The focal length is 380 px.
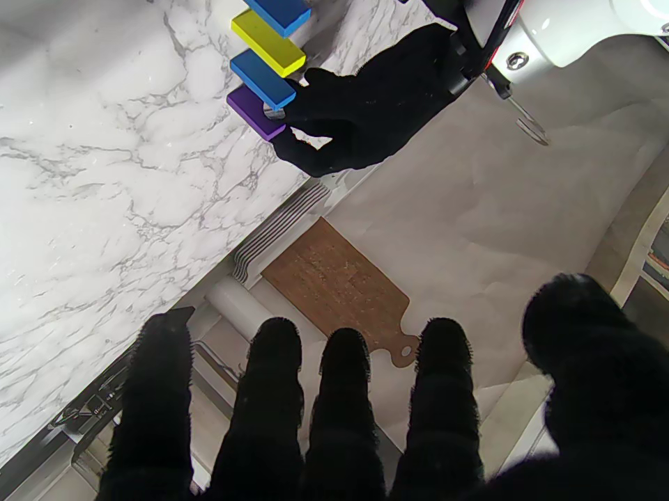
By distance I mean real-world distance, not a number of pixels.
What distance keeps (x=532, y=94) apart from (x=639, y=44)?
34.9 centimetres

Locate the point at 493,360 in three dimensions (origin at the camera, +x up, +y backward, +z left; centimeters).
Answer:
(-20.7, -71.3, -30.1)

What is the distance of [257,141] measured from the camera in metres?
0.389

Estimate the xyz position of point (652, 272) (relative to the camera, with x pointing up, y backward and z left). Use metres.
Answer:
(-0.049, -0.845, -0.716)

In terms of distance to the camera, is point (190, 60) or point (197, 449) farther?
point (197, 449)

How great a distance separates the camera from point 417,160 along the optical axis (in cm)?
79.8

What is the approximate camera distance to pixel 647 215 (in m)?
0.882

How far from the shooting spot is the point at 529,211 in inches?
31.93

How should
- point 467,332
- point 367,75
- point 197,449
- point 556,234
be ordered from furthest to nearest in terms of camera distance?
point 556,234, point 467,332, point 197,449, point 367,75

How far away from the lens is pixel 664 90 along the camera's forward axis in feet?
3.100

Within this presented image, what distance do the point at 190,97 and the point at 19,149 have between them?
0.341 feet

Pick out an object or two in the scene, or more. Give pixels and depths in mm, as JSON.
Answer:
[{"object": "purple domino", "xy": [254, 111], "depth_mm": 276}]

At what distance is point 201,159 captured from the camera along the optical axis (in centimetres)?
32.2

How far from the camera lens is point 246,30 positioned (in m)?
0.226

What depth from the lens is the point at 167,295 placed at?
55.2 cm

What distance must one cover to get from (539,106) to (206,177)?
82.9cm

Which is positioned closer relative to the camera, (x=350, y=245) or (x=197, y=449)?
(x=197, y=449)

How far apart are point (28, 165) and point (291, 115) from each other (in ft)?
0.520
